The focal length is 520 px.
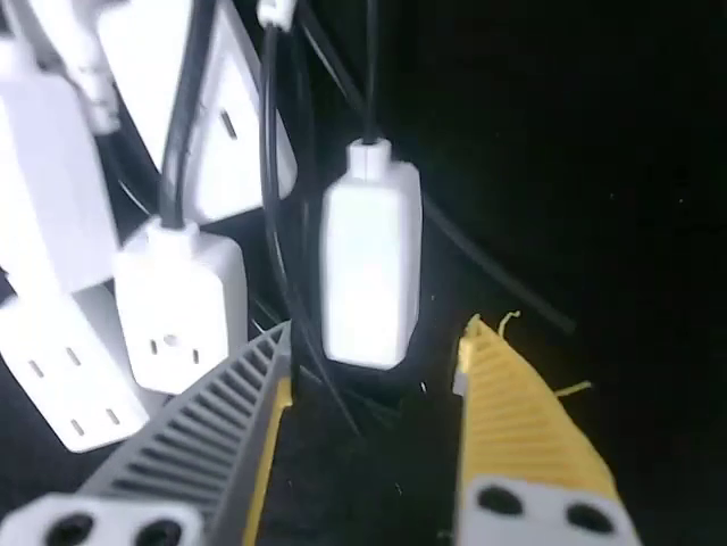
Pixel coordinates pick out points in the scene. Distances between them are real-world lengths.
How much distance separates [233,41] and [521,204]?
89 mm

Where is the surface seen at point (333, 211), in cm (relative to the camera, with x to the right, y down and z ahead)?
(-0.4, -1.4, 12.8)

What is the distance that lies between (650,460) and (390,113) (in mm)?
160

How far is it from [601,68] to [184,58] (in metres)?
0.104

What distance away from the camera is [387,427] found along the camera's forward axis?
182 millimetres

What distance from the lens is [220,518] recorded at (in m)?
0.076

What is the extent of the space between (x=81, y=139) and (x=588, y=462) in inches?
4.85

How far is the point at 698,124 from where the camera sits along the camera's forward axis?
0.141m

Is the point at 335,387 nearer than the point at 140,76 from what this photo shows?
No

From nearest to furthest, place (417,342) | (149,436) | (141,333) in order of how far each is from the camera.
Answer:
(149,436) < (141,333) < (417,342)

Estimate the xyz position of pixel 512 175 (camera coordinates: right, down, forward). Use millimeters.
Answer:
(46, -25, 146)

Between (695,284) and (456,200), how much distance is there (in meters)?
0.082

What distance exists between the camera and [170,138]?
0.117 m

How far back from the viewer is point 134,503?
7.2 cm

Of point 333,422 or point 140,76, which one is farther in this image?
point 333,422

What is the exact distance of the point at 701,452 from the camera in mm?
190

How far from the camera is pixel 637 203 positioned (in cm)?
15.1

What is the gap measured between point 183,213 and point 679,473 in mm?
200

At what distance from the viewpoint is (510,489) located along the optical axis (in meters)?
0.076

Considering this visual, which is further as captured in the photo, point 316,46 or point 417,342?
point 417,342

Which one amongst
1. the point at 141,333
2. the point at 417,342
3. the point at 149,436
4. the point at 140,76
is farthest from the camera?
the point at 417,342

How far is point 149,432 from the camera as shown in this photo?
0.294 ft

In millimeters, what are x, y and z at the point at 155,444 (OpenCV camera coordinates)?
(-33, 30, 87)
